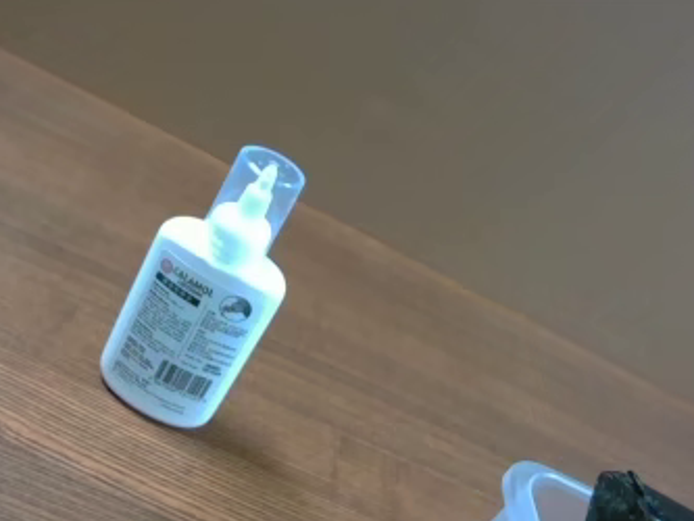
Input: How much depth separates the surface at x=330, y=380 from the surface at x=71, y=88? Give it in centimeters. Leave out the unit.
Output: 15.0
